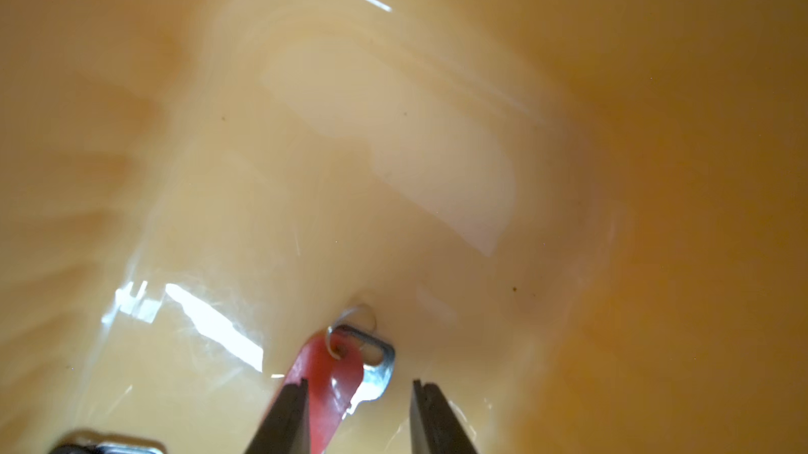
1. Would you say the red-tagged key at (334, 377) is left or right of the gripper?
Left
